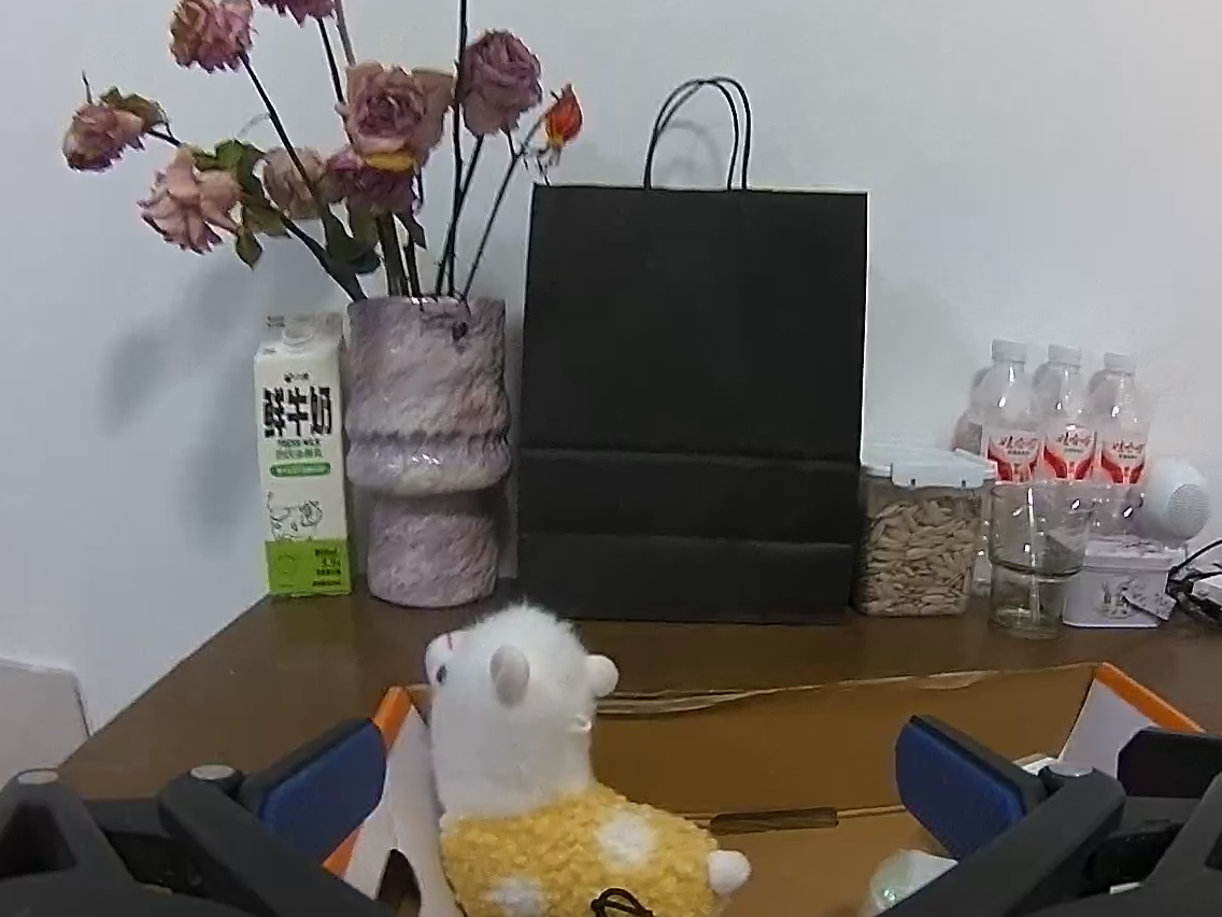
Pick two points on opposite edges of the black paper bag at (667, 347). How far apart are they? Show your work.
Actual size ≈ 24.8 cm
Edge pixels: (524, 343), (862, 354)
Size in the image = √((862 − 524)² + (354 − 343)²) = 338 px
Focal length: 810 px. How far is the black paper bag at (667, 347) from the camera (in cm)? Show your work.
Depth = focal length × actual size / size in the image = 810 × 24.8 / 338 = 59.4 cm
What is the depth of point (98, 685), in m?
0.776
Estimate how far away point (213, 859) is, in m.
0.072
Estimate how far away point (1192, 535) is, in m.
0.647
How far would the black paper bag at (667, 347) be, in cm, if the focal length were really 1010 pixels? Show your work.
Depth = focal length × actual size / size in the image = 1010 × 24.8 / 338 = 74.1 cm
